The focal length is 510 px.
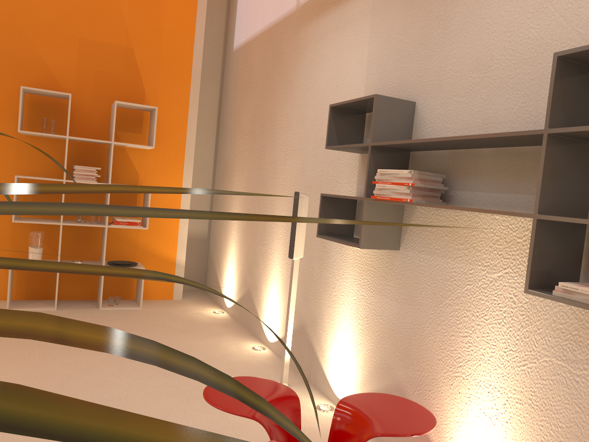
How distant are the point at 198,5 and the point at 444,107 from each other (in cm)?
384

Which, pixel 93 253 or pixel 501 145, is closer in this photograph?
pixel 501 145

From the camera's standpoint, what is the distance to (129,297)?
5411 millimetres

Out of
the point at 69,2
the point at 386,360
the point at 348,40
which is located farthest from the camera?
the point at 69,2

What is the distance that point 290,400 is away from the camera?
2.16 meters

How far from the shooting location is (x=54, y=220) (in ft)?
16.2

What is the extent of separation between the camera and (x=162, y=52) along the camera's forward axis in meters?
5.32

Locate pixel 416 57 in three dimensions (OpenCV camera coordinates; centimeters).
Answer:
(64, -87, 270)

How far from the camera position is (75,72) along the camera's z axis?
4991 mm

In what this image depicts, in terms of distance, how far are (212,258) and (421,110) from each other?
3758 millimetres

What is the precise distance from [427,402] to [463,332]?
435 millimetres

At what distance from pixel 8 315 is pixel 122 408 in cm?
294

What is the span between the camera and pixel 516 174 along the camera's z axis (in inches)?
81.3

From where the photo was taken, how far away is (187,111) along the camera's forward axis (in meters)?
5.48

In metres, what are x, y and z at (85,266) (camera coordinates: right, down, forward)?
(-0.14, 0.03, 0.33)

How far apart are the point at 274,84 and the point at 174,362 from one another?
14.4 ft

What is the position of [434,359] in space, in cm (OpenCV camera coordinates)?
(67, 66, 243)

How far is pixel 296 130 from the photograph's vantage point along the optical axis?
13.2 ft

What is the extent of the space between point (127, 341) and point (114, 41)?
5.46 metres

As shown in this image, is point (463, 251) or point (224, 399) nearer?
point (224, 399)

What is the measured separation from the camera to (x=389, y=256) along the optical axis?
281cm

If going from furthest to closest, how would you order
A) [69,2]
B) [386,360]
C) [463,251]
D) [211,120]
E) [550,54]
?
[211,120] > [69,2] > [386,360] > [463,251] > [550,54]

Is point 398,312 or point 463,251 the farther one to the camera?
point 398,312
